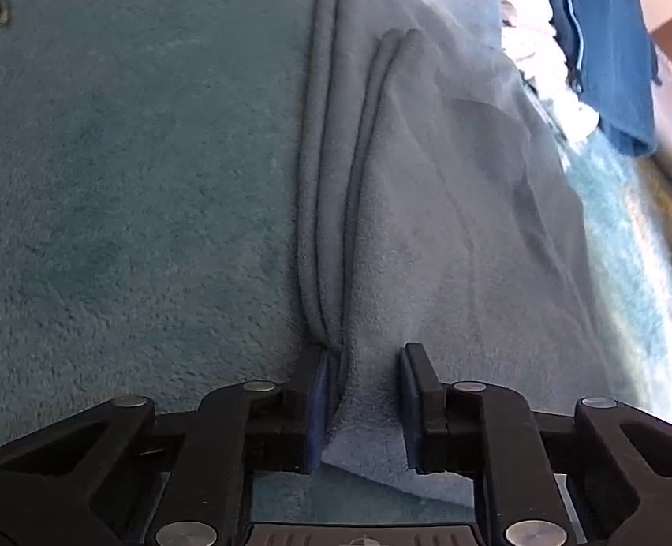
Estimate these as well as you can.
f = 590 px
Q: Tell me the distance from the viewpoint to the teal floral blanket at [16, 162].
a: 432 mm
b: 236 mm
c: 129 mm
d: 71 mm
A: c
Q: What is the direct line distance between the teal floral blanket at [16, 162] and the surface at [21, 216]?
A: 15 mm
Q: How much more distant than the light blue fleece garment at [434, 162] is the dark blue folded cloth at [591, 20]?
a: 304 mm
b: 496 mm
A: a
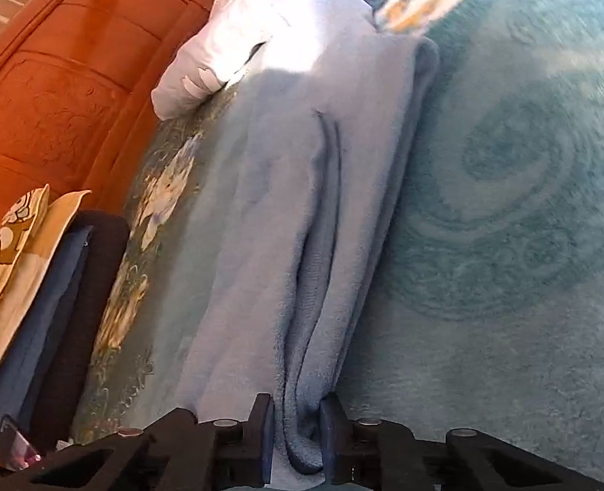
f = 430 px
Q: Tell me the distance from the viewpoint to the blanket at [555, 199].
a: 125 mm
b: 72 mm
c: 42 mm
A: a
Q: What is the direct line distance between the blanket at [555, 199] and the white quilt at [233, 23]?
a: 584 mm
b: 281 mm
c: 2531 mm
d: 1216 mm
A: a
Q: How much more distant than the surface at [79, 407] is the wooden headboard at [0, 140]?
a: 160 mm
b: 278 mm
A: b
